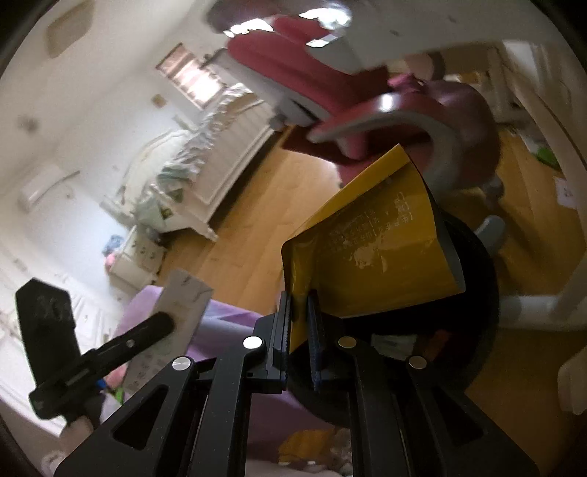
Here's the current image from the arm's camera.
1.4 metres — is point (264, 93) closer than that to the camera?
yes
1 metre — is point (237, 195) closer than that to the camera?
no
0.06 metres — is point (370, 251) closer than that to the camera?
no
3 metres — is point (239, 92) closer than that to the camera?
yes
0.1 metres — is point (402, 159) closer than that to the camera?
yes
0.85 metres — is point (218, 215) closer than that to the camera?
no
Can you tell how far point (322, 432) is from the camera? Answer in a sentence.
Point (322, 432) has a depth from the camera of 0.533 metres.
